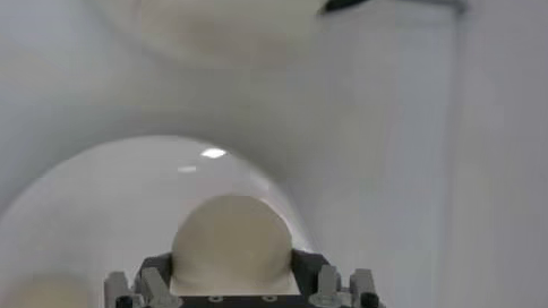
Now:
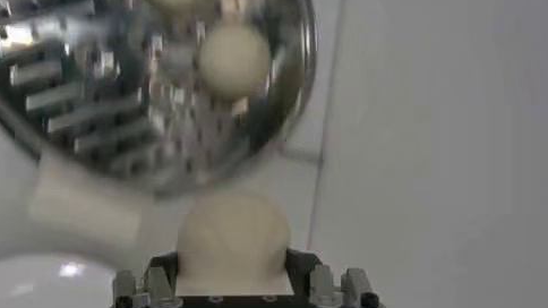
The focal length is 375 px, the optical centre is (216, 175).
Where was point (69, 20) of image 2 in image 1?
out of view
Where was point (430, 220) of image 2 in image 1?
out of view
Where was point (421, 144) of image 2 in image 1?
out of view
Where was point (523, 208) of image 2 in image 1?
out of view
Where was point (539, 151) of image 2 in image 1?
out of view
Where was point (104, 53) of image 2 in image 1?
out of view
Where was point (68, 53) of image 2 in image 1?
out of view
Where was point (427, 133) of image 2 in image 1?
out of view
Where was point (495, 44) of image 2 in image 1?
out of view
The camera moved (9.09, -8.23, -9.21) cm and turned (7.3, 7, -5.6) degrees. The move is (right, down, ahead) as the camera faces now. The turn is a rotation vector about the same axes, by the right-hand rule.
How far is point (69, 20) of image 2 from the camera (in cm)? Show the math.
Same point in image 1: out of view, so can't triangulate
Depth ≈ 32.9 cm
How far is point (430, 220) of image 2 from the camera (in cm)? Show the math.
Same point in image 1: out of view, so can't triangulate
Depth ≈ 70.0 cm
